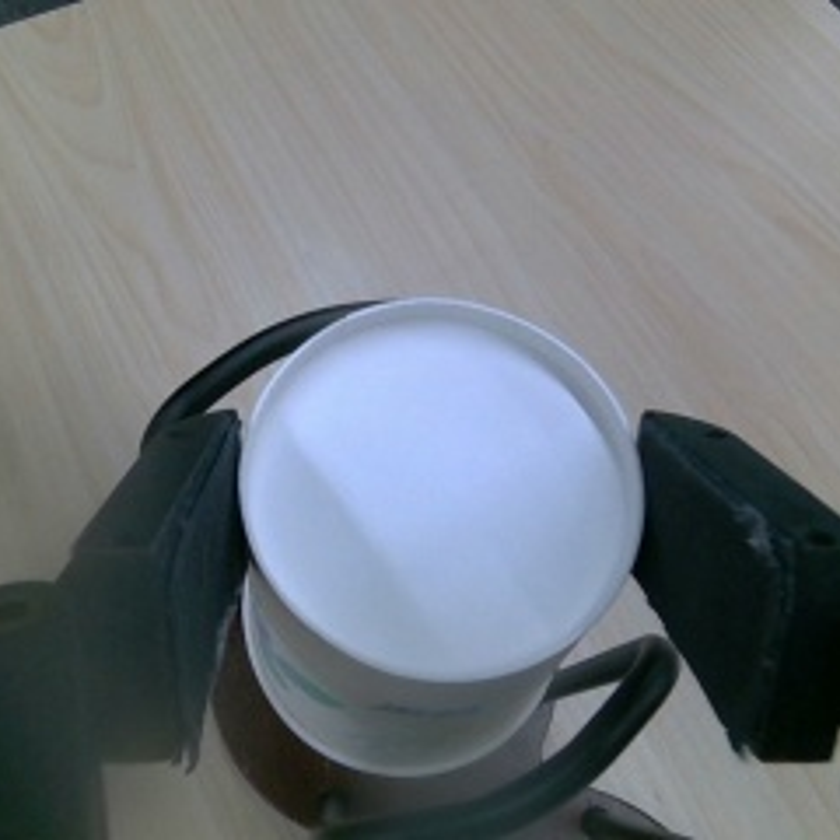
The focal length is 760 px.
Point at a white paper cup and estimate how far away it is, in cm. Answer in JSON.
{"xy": [442, 477], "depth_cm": 9.0}
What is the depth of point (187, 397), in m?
0.128
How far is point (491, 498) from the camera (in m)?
0.089
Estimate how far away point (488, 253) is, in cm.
31.0
